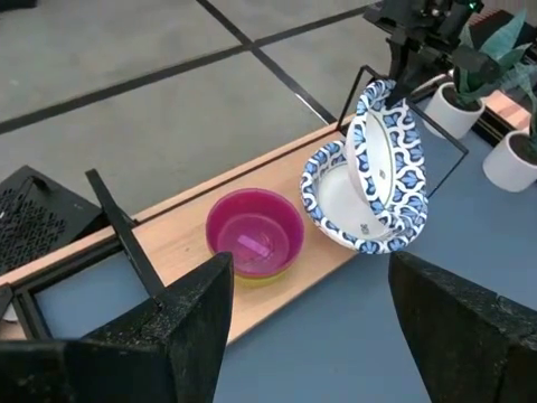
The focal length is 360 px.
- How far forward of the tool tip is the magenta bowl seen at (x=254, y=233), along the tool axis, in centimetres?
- 33.0 cm.
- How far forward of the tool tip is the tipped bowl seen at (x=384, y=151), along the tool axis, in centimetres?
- 41.5 cm.
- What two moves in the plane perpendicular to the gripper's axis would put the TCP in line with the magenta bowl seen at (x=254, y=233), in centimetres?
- 4.4 cm to the left and 13.8 cm down.
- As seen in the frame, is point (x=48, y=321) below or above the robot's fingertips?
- Below.
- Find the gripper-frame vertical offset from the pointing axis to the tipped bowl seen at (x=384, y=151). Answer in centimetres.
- 4.9 cm down.
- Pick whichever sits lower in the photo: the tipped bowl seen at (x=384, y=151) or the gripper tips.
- The gripper tips.
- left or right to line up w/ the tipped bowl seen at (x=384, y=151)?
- Right.
